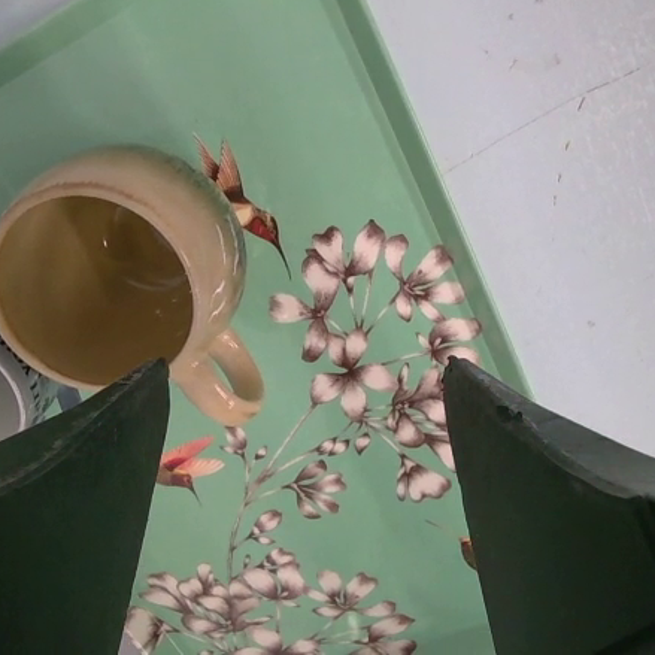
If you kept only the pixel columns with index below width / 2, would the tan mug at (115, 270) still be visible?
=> yes
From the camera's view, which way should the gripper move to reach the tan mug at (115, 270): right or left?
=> left
